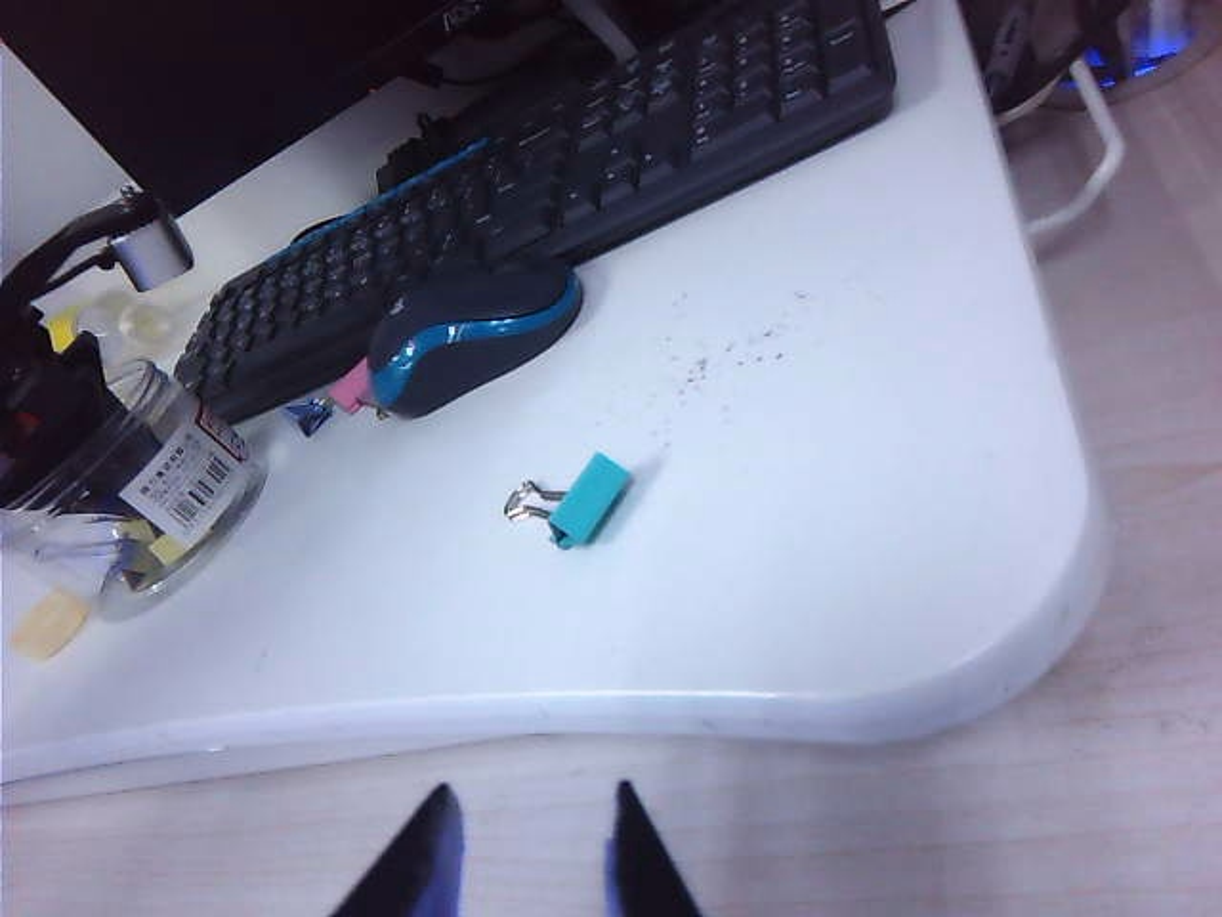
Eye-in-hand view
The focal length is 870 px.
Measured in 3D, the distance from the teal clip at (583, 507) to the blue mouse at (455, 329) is 0.127 metres.
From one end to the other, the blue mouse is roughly 0.092 metres.
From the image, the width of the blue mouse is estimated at 0.050 metres.
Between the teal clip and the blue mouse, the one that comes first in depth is the teal clip.
